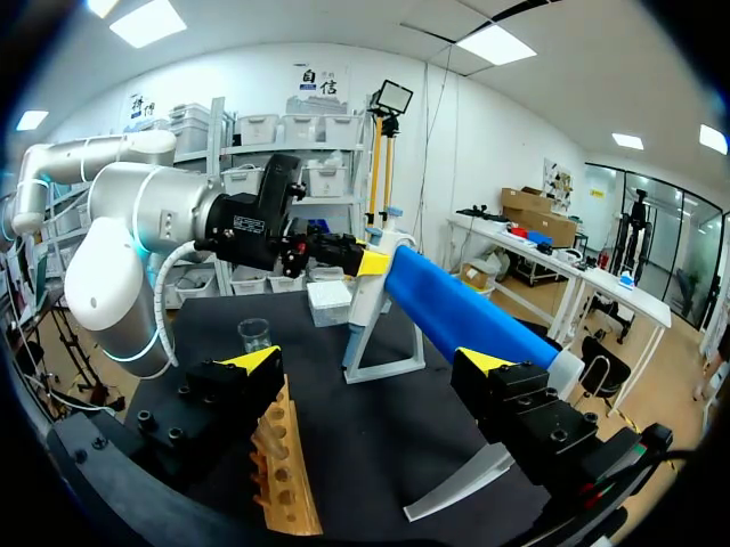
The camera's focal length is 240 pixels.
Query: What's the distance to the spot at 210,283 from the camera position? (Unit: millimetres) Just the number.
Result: 1694
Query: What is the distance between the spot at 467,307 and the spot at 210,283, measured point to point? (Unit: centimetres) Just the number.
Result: 206.3
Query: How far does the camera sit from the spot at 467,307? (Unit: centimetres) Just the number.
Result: 20.2
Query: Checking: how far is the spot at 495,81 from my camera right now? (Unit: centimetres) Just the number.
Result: 205.8
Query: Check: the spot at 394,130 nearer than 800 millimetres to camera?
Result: No.
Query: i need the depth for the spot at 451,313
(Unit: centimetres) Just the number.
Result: 21.8
